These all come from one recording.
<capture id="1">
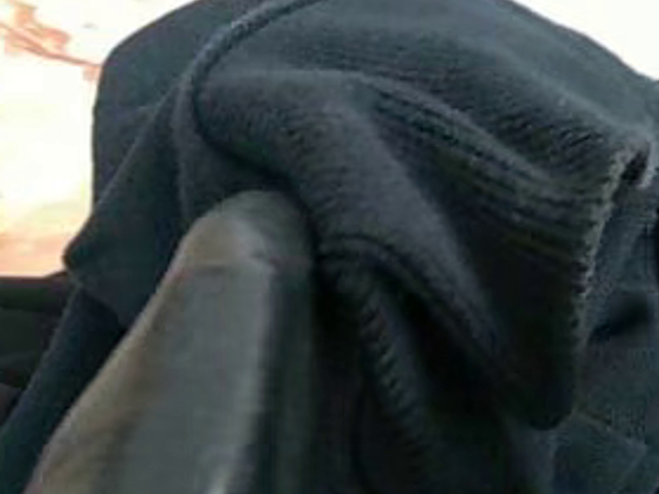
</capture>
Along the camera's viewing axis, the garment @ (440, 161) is 3.6 inches out.
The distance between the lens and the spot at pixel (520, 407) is 3.5 inches.
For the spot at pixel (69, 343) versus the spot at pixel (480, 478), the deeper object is the spot at pixel (69, 343).
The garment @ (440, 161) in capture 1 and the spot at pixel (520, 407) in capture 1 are 1.0 inches apart.
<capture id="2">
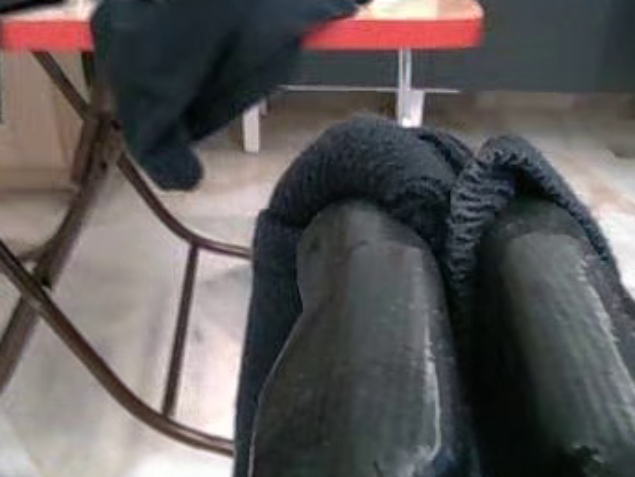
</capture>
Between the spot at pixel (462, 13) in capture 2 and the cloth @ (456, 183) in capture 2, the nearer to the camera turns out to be the cloth @ (456, 183) in capture 2.
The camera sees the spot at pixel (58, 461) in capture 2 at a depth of 42.1 inches.
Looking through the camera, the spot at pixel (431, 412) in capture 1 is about 3.5 inches away.
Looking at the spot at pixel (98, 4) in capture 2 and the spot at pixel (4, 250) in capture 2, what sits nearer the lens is the spot at pixel (98, 4) in capture 2.
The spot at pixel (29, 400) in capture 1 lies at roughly 5.6 inches from the camera.
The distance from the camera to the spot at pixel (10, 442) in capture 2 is 43.3 inches.
